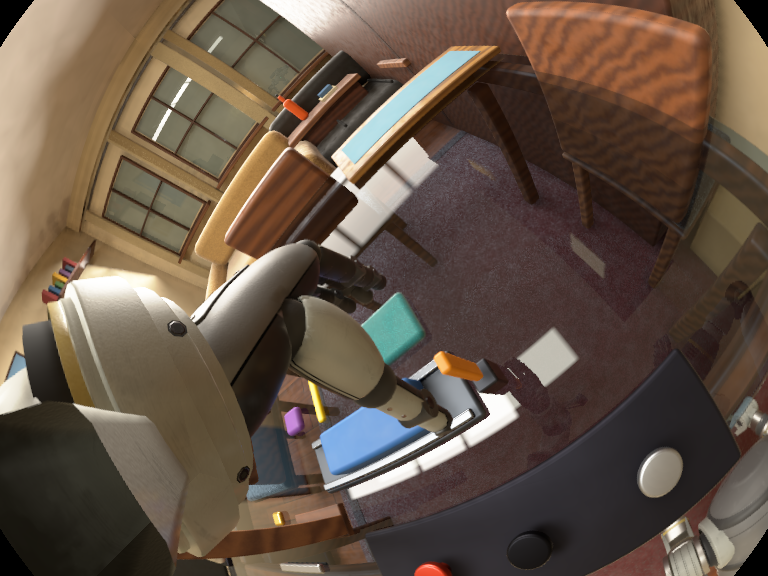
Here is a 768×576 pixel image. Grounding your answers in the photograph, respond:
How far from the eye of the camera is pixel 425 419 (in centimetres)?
10.4

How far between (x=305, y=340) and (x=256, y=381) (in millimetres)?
21

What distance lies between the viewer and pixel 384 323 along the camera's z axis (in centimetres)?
40.6

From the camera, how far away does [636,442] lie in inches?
5.77

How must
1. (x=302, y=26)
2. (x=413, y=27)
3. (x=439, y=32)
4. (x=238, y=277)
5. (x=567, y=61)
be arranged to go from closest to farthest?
1. (x=238, y=277)
2. (x=567, y=61)
3. (x=439, y=32)
4. (x=413, y=27)
5. (x=302, y=26)

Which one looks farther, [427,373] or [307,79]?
[307,79]

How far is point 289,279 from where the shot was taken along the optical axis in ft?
0.273

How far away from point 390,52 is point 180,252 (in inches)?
145.47

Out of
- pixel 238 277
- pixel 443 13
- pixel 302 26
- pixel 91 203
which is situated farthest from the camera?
pixel 91 203

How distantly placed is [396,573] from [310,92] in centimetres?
269.6

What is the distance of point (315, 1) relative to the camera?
39.19 inches

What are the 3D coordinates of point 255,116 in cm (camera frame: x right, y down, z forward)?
(-146.2, -195.1, 244.2)

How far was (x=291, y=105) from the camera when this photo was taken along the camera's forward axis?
1.768 meters

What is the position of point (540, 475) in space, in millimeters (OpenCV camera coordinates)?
(157, 188, 197)

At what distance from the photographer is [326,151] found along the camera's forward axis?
5.961 ft

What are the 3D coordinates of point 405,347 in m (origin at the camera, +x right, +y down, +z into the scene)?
(0.030, 0.082, 0.369)

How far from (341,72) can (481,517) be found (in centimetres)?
267.4

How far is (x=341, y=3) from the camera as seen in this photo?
894 mm

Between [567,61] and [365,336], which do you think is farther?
[567,61]

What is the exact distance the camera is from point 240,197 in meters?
2.066

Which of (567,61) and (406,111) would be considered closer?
(567,61)

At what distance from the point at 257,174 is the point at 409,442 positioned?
2.326 m

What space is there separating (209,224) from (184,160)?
1309 millimetres
